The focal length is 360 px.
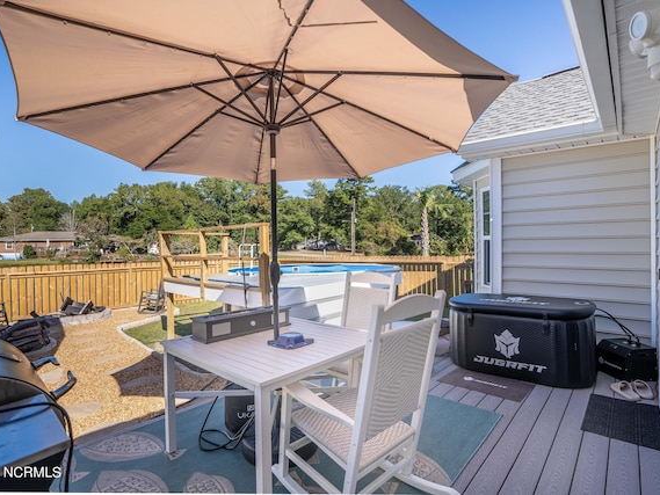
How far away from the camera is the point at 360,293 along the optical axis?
2.90m

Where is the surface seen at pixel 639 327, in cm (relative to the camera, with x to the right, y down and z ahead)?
(324, 84, 378)

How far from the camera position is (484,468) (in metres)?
2.08

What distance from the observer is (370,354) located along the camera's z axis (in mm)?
1401

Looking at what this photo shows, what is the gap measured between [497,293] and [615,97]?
2510mm

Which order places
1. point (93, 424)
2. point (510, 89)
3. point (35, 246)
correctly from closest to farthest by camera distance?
point (93, 424) < point (510, 89) < point (35, 246)

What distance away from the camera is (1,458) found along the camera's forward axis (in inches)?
33.6

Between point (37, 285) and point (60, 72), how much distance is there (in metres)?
8.26

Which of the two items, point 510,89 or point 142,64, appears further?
point 510,89

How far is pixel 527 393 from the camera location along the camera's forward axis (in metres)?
3.12

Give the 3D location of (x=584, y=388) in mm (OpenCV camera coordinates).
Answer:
(2241, 1248, 3186)

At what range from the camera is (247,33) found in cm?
162

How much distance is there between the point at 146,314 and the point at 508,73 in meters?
8.40

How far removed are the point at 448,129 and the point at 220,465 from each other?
259 cm

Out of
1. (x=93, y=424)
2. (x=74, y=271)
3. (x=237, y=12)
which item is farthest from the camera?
(x=74, y=271)

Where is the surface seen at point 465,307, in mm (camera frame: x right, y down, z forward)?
(1366, 607, 3630)

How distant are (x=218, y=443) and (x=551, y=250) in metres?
3.97

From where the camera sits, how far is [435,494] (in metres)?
1.84

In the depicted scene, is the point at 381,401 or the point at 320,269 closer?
the point at 381,401

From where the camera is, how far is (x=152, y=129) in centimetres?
240

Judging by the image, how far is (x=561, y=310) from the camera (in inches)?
125

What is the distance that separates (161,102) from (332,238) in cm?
2129

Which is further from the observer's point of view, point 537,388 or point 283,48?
point 537,388
